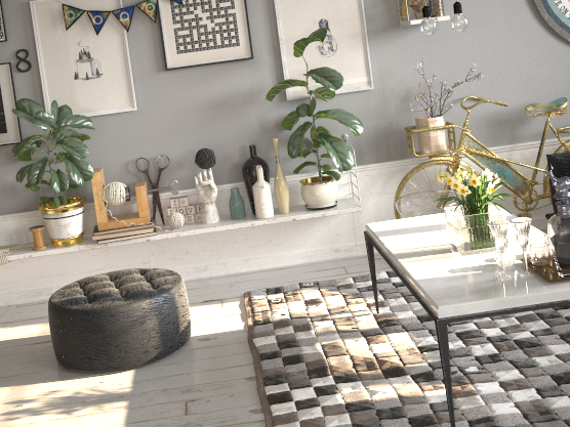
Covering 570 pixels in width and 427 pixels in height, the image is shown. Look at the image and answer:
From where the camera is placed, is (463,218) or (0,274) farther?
(0,274)

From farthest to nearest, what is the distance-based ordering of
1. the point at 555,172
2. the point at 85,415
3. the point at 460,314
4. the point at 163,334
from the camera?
the point at 555,172
the point at 163,334
the point at 85,415
the point at 460,314

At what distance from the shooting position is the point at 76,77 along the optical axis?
5749mm

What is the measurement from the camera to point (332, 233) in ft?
20.1

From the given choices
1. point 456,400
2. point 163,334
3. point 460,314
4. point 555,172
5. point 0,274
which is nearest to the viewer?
point 460,314

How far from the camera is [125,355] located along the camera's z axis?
15.0 ft

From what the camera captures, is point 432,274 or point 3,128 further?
point 3,128

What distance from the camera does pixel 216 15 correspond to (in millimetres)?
5754

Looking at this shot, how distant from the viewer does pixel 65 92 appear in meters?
5.76

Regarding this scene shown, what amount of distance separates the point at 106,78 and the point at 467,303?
3.19 metres

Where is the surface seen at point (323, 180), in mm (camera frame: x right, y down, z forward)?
(248, -214, 5905)

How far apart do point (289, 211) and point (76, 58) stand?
1.69m

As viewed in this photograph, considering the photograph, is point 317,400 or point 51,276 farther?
point 51,276

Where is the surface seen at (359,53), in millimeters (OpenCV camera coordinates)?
(490, -1045, 5896)

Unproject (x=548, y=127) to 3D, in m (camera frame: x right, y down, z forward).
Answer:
(1.77, -0.58, 6.14)

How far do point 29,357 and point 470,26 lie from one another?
3428 mm

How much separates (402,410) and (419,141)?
2454 mm

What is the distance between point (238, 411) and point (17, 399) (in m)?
1.14

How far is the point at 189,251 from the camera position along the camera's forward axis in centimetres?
607

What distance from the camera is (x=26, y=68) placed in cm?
573

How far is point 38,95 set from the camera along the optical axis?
18.9 feet

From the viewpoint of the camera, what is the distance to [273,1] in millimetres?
5791

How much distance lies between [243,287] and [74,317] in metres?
1.45
